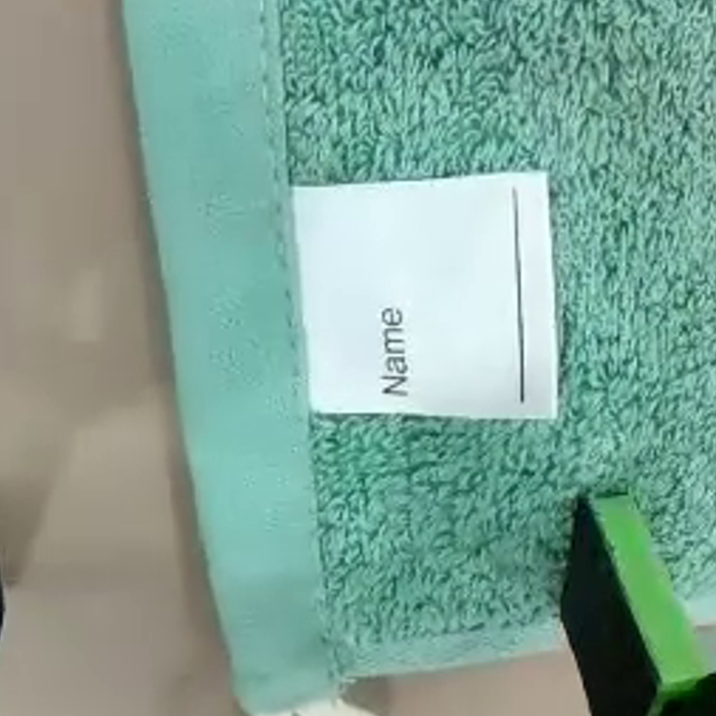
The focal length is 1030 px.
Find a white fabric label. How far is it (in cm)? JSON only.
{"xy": [428, 307], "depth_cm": 13.1}
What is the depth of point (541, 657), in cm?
15.5
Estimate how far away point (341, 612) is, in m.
0.150
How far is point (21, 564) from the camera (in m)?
0.148
